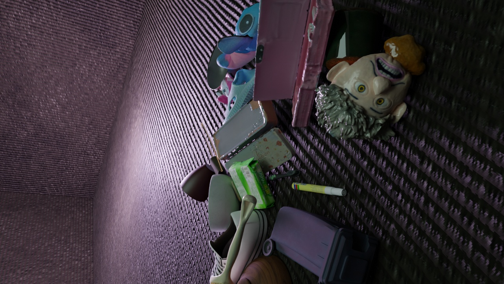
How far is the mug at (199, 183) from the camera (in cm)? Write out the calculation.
Endpoints: (206, 164), (196, 200)
Real span: about 10.9 cm
Span in the image = sqrt((206 - 196)^2 + (200 - 164)^2) = 37 px
Focal length: about 360 px
Distance from the camera = focal length * real span / span in the image = 360 * 10.9 / 37 = 106.1 cm
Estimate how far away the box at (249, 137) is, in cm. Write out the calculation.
Endpoints: (217, 158), (279, 129)
Real span: about 15.2 cm
Span in the image = sqrt((279 - 217)^2 + (158 - 129)^2) = 68 px
Distance from the camera = focal length * real span / span in the image = 360 * 15.2 / 68 = 80.5 cm
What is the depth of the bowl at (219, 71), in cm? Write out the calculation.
Endpoints: (214, 47), (235, 72)
Real span: about 9.2 cm
Span in the image = sqrt((235 - 214)^2 + (72 - 47)^2) = 33 px
Distance from the camera = focal length * real span / span in the image = 360 * 9.2 / 33 = 100.4 cm
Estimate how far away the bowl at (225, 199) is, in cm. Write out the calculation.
Endpoints: (222, 174), (222, 232)
Real span: about 13.7 cm
Span in the image = 232 - 174 = 58 px
Distance from the camera = focal length * real span / span in the image = 360 * 13.7 / 58 = 85.0 cm
